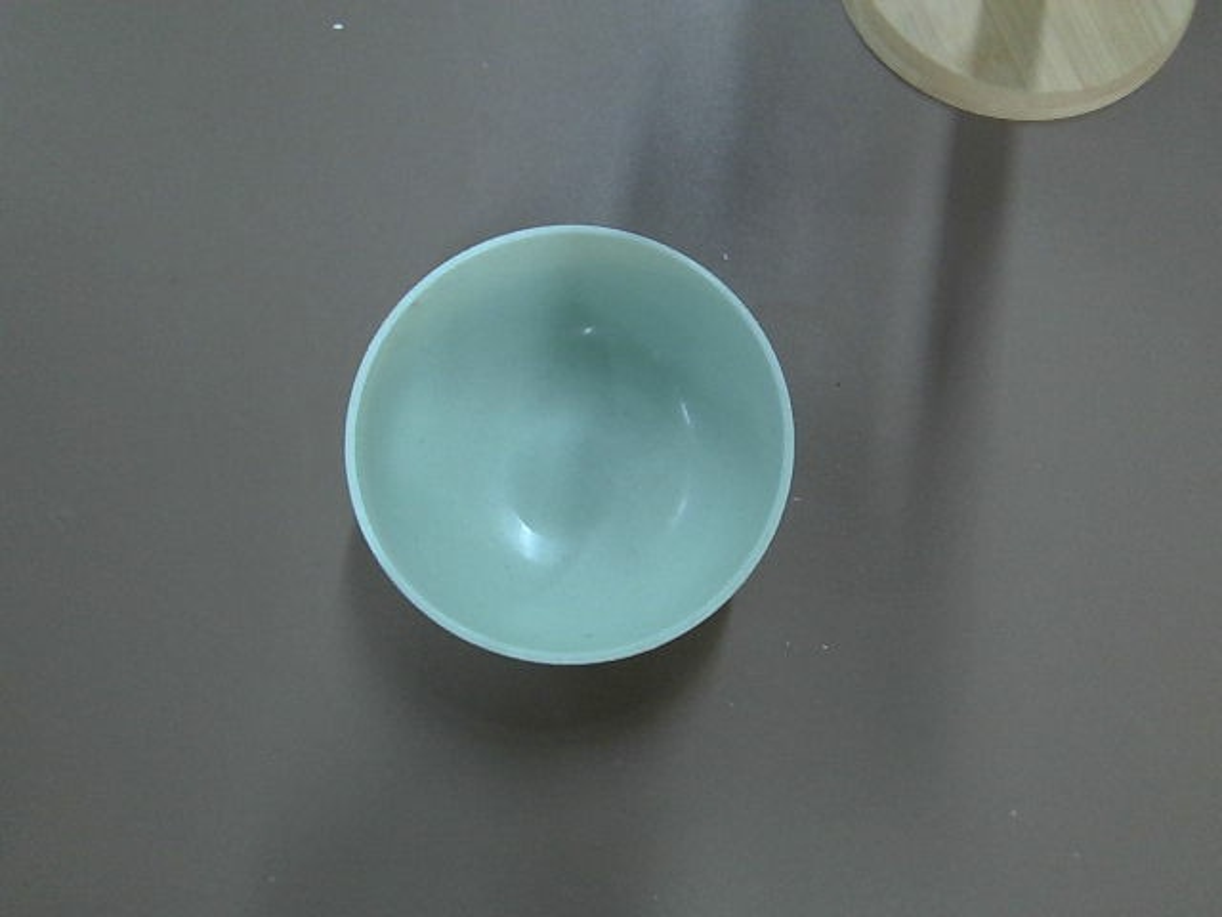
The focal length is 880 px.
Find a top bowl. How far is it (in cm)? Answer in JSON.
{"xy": [569, 430], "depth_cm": 31.9}
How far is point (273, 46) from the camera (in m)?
0.35
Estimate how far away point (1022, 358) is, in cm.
33.1
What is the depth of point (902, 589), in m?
0.31
